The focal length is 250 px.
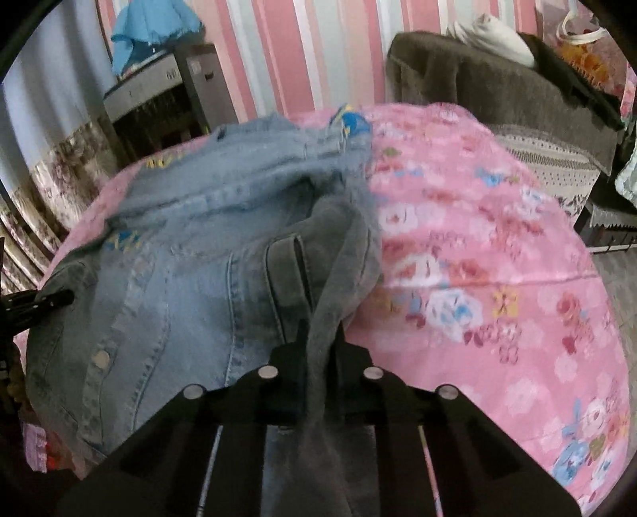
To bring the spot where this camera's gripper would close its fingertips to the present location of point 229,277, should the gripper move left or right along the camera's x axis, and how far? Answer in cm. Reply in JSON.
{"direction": "left", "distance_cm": 6.0}

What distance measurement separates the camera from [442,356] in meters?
0.127

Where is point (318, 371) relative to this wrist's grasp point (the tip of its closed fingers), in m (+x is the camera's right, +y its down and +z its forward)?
(-0.001, 0.009, -0.035)

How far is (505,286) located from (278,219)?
200mm

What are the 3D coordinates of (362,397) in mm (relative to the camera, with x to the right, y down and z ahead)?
(14, 44, 69)

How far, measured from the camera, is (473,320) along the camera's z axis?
0.135 m

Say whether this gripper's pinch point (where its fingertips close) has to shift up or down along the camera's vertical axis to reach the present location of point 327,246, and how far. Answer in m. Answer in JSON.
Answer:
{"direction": "up", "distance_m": 0.045}

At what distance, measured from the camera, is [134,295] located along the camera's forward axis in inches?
7.23

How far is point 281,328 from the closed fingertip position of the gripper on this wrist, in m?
0.025

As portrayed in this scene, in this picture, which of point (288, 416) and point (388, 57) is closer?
point (288, 416)

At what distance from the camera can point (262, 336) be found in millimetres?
141

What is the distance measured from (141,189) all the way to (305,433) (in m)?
0.398

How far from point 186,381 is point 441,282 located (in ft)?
0.613

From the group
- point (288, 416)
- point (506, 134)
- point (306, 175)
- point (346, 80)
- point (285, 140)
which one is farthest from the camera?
point (346, 80)

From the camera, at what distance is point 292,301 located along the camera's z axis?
0.451 feet

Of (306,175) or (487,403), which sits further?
(306,175)

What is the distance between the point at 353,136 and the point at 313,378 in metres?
0.268

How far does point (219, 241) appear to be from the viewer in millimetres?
214

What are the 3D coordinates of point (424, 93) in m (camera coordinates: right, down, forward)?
(0.258, -0.412, 0.454)

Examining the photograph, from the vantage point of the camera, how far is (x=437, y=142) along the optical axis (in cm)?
30.2

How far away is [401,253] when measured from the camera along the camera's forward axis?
7.13 inches

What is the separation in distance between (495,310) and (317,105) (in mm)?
976

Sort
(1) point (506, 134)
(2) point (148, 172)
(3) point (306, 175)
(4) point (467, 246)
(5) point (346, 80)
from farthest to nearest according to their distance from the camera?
1. (5) point (346, 80)
2. (1) point (506, 134)
3. (2) point (148, 172)
4. (3) point (306, 175)
5. (4) point (467, 246)

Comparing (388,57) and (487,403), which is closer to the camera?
(487,403)

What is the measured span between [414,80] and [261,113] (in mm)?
626

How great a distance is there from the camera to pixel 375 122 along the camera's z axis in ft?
1.217

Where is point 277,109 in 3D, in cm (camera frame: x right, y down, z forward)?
(-17.0, -62.4, 85.5)
